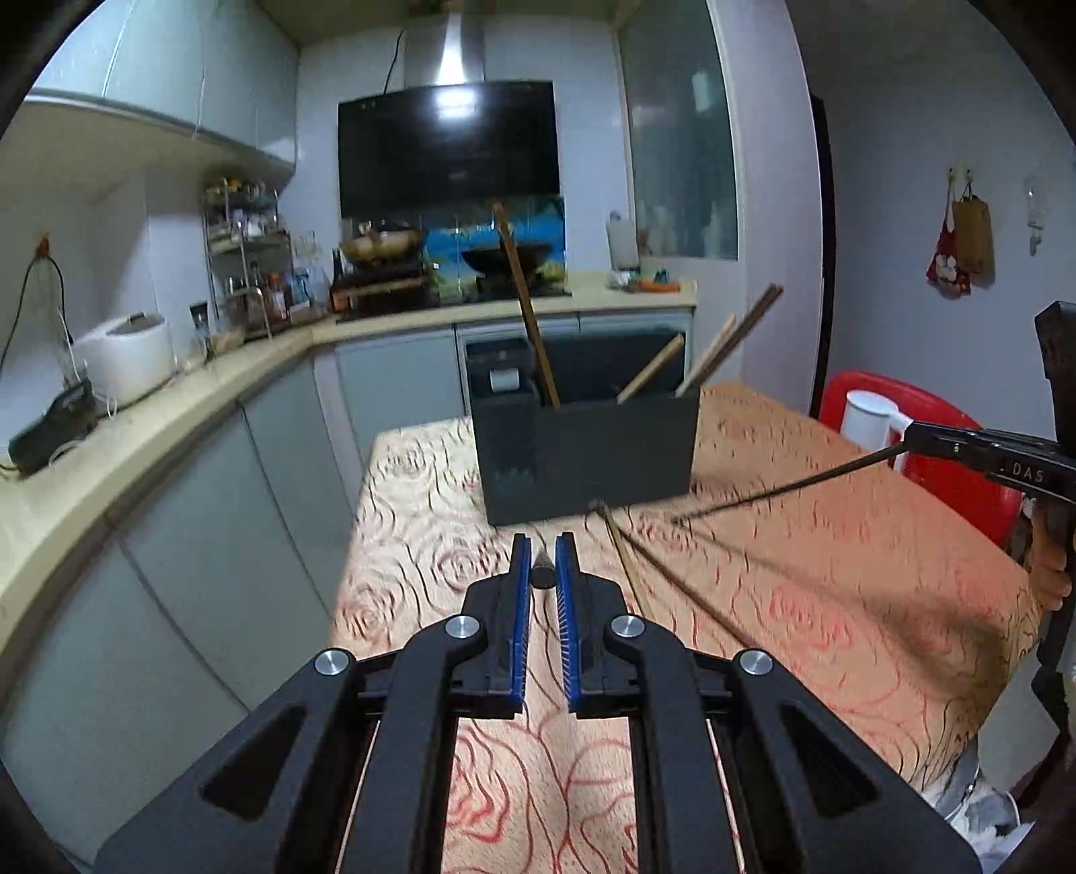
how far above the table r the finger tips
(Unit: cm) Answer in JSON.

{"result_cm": 15.1}

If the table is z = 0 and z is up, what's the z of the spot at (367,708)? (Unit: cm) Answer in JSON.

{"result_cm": 17.2}

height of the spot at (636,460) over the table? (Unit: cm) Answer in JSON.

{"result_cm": 5.3}

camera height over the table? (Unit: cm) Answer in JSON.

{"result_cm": 23.9}

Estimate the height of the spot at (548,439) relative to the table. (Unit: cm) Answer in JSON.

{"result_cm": 8.7}

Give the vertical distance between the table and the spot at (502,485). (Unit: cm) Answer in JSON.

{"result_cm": 4.6}

